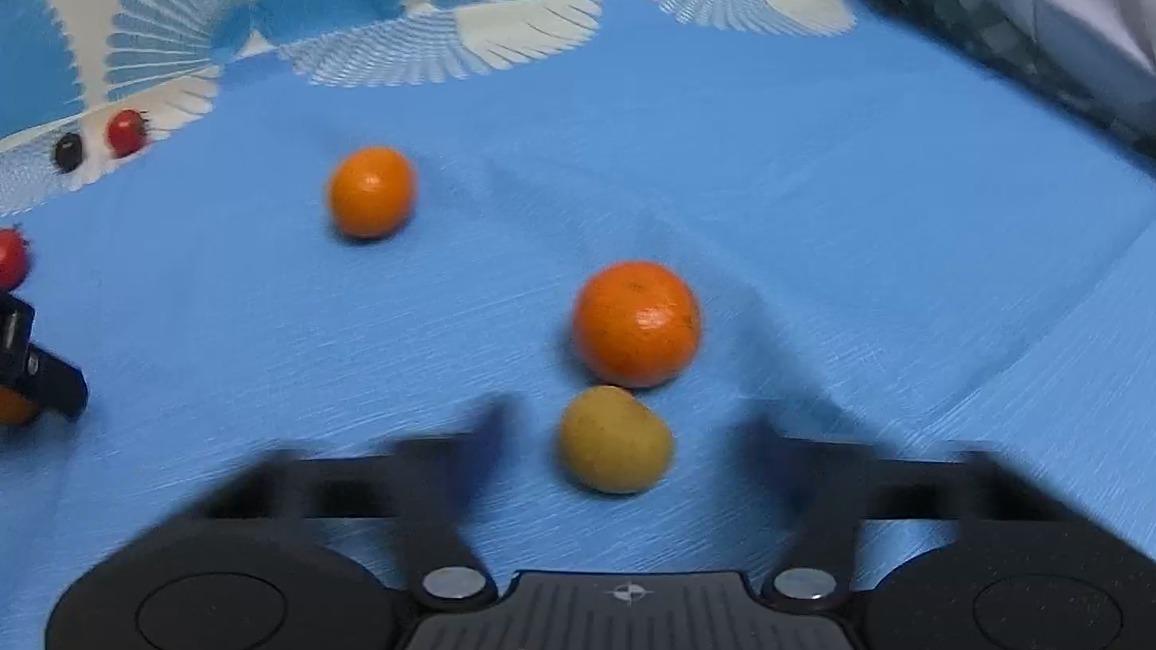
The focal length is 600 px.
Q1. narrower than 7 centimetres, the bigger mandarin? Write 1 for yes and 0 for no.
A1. 1

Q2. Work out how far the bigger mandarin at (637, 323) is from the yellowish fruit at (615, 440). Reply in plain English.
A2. It comes to 3.5 centimetres.

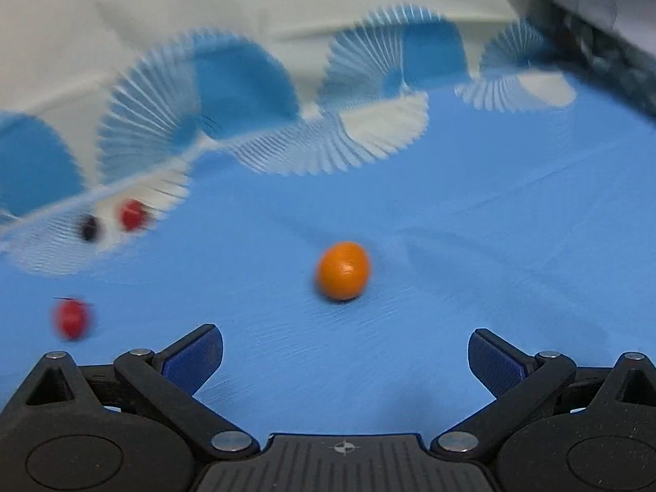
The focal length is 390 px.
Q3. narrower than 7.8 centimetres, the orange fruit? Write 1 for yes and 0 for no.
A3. 1

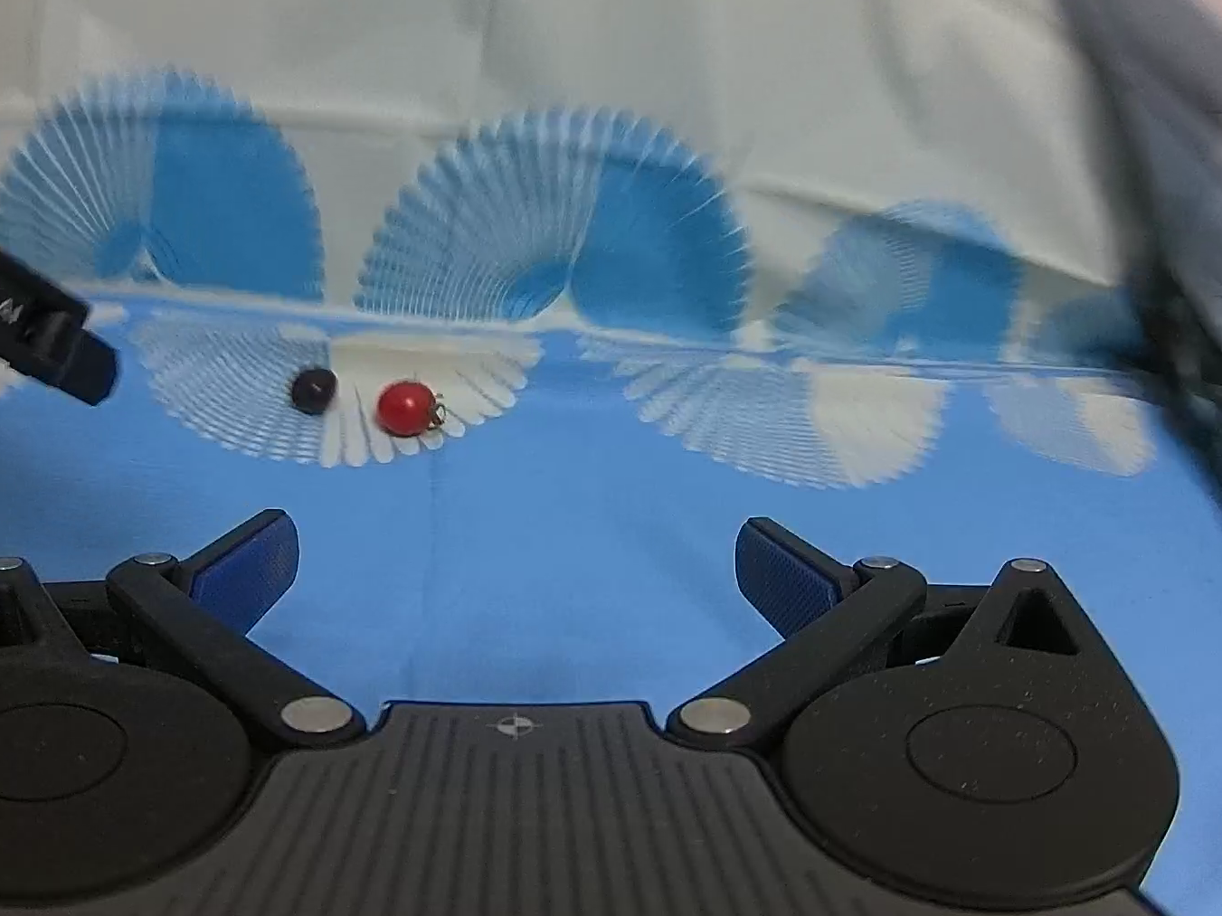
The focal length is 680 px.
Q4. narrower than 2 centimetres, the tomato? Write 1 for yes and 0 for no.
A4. 0

